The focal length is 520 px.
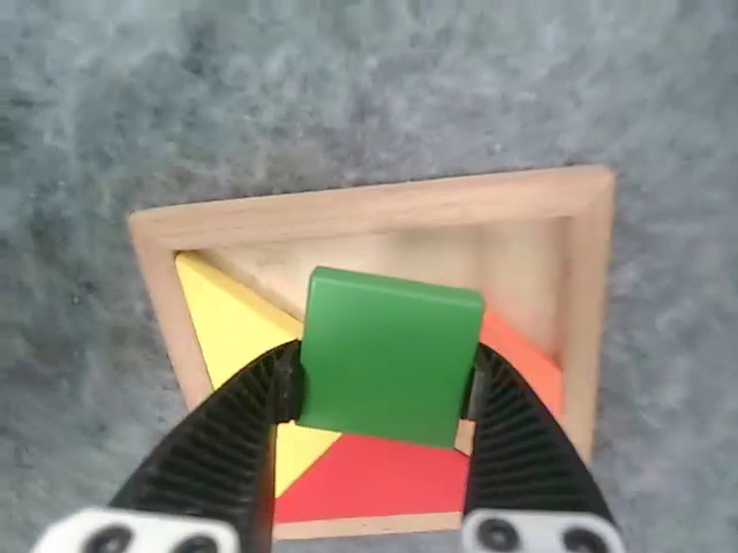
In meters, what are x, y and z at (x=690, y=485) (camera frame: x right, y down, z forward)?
(0.107, 0.072, 0.180)

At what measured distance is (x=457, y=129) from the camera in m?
0.129

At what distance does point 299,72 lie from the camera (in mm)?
124

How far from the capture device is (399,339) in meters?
0.110

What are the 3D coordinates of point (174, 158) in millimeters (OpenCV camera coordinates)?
(-52, -30, 133)

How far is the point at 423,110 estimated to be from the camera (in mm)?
127

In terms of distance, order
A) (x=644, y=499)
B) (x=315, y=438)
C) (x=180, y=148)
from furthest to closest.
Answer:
(x=644, y=499)
(x=315, y=438)
(x=180, y=148)

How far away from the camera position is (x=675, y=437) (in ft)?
0.560

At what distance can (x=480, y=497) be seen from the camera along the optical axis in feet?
0.268

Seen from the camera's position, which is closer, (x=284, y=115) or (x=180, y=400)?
(x=284, y=115)

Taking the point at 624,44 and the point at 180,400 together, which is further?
the point at 180,400

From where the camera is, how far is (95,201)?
138 millimetres

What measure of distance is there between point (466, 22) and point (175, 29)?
2.63 inches

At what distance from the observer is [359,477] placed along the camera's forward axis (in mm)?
170

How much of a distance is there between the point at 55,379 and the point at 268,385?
0.099 meters

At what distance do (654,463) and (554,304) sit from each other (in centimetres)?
7.6

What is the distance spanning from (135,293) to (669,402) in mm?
166

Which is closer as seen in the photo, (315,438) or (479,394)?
(479,394)

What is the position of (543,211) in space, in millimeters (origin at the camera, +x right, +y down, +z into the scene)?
(41, -16, 130)

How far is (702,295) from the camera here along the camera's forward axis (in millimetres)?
148

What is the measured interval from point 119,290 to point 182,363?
0.090 feet

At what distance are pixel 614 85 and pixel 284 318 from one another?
10.3 cm

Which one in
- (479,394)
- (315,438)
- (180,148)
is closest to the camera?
(479,394)
